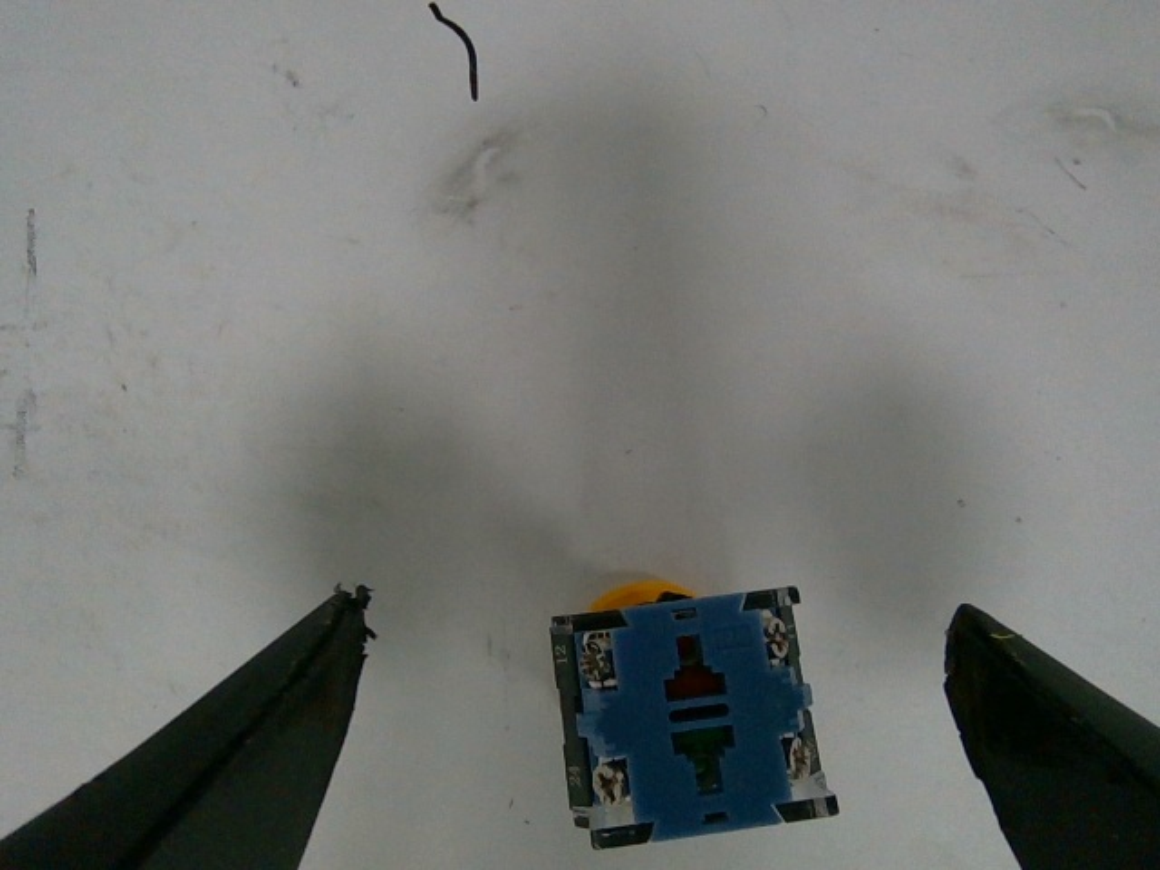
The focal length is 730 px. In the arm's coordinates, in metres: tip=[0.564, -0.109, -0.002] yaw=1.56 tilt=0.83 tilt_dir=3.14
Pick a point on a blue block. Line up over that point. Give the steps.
Blue block: pixel (689, 716)
Spot straight below the gripper: (644, 596)
Error right in the picture ≈ 0.006 m
Error up in the picture ≈ -0.016 m
Picture right, in the arm's axes = (cos(yaw), sin(yaw)) = (cos(1.56), sin(1.56)) = (0.011, 1.000)
Picture up, in the arm's axes = (-sin(yaw), cos(yaw)) = (-1.000, 0.011)
Move = error right · picture right + error up · picture up = 0.006 · (0.011, 1.000) + (-0.016) · (-1.000, 0.011) = (0.016, 0.006) m
Goal = tip + move = (0.564, -0.109) + (0.016, 0.006) = (0.580, -0.103) m
Distance to move = √(0.016² + 0.006²) = 0.017 m
Lined up already (within 0.02 m)? 0.017 < 0.02, so yes
